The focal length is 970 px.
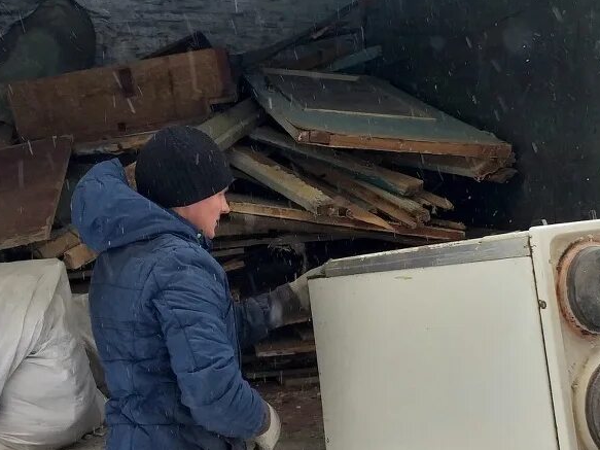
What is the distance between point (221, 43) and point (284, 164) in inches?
65.6

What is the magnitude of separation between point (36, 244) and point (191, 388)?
1.78m

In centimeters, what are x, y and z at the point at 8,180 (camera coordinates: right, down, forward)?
(-123, -19, 424)

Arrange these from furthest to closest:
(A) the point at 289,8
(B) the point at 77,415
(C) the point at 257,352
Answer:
(A) the point at 289,8
(C) the point at 257,352
(B) the point at 77,415

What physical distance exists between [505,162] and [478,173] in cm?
13

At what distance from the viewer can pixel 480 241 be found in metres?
2.07

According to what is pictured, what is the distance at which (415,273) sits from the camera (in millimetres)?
2245

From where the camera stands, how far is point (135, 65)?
4844 millimetres

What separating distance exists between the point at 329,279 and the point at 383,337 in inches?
12.7

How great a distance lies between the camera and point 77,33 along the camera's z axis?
214 inches

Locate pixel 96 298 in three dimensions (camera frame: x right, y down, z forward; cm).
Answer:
(-51, 18, 252)

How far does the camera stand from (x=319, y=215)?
392 centimetres

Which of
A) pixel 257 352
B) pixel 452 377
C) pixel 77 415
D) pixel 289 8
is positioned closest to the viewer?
pixel 452 377

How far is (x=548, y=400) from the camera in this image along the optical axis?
189 centimetres

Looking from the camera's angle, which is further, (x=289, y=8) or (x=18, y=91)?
(x=289, y=8)

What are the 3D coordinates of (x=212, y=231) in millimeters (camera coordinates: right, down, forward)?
(-229, 16, 2601)

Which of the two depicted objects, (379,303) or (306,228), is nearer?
(379,303)

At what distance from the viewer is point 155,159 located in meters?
2.51

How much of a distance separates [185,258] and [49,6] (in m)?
3.51

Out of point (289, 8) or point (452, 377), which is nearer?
point (452, 377)

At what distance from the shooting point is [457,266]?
2.09 meters

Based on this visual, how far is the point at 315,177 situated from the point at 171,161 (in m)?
1.94

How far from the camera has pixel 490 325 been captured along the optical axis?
2.03 meters
